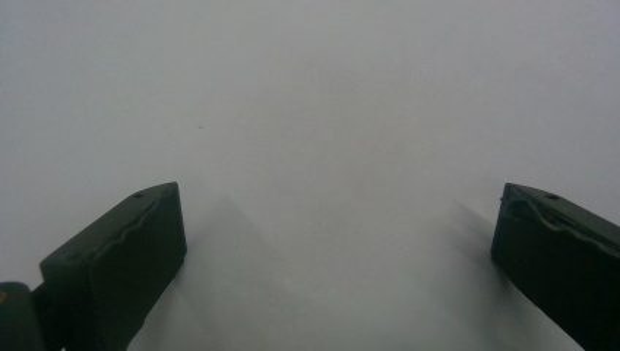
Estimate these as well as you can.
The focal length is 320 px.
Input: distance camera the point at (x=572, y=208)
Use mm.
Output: 70 mm
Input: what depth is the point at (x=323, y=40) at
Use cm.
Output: 13.8 cm
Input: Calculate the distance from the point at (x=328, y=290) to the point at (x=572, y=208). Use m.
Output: 0.063 m
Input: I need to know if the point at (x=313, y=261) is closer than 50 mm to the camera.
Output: No
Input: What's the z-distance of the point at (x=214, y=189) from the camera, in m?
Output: 0.107 m
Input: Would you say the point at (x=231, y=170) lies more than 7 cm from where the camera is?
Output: Yes
